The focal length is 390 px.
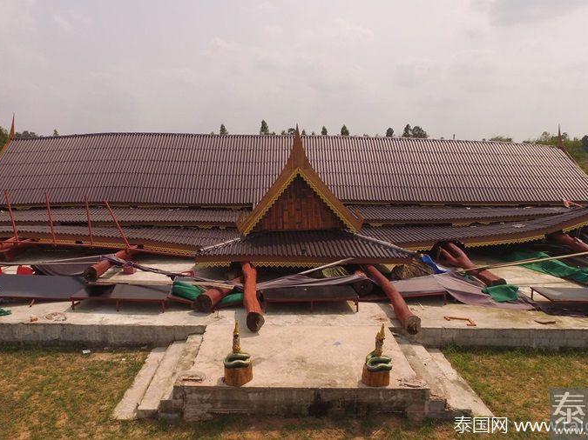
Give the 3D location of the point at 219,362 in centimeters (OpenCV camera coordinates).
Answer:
(-167, 318, 870)

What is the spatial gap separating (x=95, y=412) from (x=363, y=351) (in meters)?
6.07

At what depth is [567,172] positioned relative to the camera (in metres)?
26.1

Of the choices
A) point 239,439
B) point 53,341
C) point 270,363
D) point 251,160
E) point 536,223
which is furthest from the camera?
point 251,160

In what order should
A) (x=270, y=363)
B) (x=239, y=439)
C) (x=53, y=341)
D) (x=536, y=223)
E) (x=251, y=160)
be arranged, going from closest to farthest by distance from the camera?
(x=239, y=439), (x=270, y=363), (x=53, y=341), (x=536, y=223), (x=251, y=160)

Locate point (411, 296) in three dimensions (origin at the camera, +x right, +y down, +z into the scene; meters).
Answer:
(3.62, 2.36, 12.45)

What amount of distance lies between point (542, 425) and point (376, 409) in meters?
3.37

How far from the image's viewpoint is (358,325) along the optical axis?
10.9 meters

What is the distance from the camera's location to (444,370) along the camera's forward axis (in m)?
9.95

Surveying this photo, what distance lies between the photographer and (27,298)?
465 inches

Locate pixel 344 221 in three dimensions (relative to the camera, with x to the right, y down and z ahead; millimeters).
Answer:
(1895, 47, 15143)

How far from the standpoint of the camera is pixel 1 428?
7504mm

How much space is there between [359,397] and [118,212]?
53.1 feet

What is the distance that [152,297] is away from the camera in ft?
37.8

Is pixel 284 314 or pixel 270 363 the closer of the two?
pixel 270 363

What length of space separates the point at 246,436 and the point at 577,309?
10.9 m

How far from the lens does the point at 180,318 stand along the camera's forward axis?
11.1 m

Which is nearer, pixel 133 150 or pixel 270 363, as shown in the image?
pixel 270 363

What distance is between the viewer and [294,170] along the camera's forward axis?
14691mm

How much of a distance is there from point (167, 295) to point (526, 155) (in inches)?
1011

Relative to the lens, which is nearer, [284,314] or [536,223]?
[284,314]

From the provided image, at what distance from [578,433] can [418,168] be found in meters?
18.1

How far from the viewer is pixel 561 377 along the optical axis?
9.98 meters
